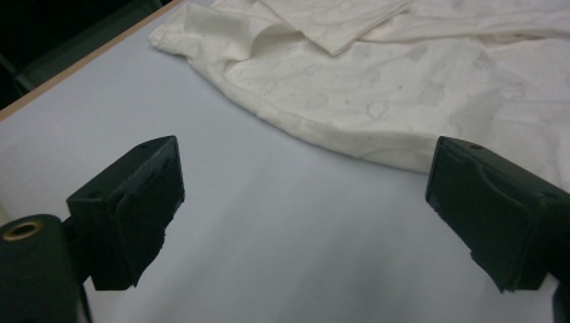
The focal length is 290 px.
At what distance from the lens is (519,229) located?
0.213 feet

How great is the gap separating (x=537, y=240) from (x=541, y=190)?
1.1 cm

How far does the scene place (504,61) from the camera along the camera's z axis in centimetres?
17.0

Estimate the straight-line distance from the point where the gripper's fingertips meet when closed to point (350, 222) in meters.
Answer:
0.05

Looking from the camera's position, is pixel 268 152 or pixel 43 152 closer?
pixel 268 152

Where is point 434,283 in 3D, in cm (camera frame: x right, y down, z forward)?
(6.0, 4.8, 11.6)

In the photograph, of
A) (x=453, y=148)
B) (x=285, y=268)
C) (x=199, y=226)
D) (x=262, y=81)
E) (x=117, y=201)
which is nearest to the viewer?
(x=117, y=201)

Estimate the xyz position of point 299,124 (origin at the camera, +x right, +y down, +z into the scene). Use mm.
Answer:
(9, -24, 186)

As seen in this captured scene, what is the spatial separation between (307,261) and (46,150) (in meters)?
0.26

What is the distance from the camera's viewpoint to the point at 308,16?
0.27 meters

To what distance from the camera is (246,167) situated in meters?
0.18

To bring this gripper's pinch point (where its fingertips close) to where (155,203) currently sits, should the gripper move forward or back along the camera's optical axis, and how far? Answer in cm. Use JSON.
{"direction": "back", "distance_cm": 3.1}

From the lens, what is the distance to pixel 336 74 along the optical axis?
21.5 centimetres

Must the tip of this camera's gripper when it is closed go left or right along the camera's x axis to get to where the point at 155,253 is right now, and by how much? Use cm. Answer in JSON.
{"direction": "left", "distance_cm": 4.5}

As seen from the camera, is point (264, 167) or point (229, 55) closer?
point (264, 167)

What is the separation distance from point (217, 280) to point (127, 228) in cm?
8.3

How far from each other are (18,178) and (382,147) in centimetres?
28.5

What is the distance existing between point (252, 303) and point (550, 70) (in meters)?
0.20

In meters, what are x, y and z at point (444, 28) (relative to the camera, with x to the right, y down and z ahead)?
(0.109, -0.091, 0.199)

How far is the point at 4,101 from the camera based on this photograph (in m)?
1.29

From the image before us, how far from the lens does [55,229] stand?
6.1cm

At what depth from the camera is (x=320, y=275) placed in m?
0.13

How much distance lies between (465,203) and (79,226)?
98 mm

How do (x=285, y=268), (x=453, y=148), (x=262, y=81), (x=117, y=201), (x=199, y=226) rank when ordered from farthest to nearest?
(x=262, y=81), (x=199, y=226), (x=285, y=268), (x=453, y=148), (x=117, y=201)

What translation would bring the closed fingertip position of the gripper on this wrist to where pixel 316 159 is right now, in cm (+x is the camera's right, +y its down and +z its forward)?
(0.9, -0.3, 6.1)

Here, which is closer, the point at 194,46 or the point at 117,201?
the point at 117,201

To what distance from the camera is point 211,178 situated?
0.602 ft
